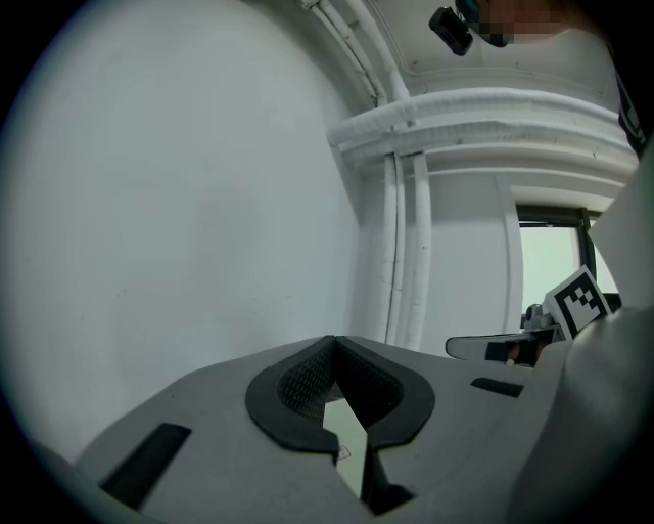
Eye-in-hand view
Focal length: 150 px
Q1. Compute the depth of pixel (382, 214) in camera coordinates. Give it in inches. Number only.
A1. 42.3

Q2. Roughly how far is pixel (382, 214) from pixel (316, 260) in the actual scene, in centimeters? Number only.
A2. 64.2

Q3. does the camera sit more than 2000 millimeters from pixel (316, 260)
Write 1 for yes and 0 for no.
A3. 0

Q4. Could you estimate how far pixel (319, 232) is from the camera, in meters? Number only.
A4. 0.792

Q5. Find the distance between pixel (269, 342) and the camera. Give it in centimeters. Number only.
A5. 56.3

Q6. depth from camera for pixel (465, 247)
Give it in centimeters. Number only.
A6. 75.4

